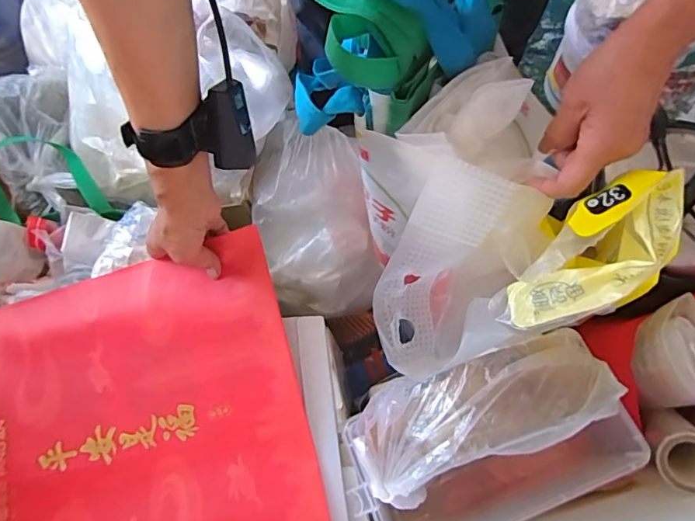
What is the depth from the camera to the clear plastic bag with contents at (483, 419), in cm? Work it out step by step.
Opposite edges: (362, 472), (604, 363)
Physical span across the line of sight ~ 21.1 cm
Span in the image = sqrt((604 - 362)**2 + (472 - 363)**2) = 265 px
Focal length ~ 490 px
Depth = focal length * physical span / span in the image = 490 * 21.1 / 265 = 39.0 cm
